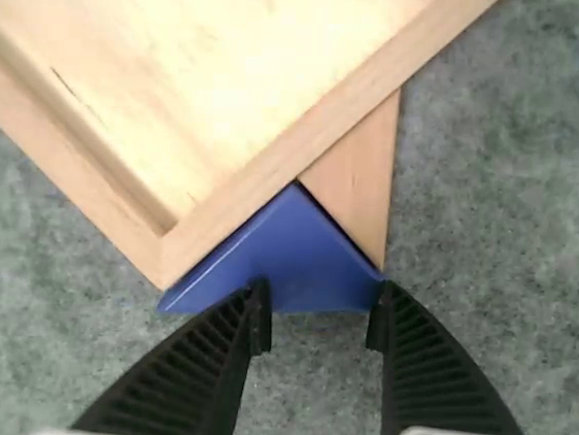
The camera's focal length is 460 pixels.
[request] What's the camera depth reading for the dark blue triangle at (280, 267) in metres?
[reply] 0.120 m.
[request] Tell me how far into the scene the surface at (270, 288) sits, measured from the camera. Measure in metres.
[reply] 0.120 m.
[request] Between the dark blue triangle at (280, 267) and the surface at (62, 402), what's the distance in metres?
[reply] 0.070 m.
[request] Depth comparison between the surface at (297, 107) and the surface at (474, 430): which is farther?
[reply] The surface at (297, 107).
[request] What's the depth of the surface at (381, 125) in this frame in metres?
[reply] 0.120 m.
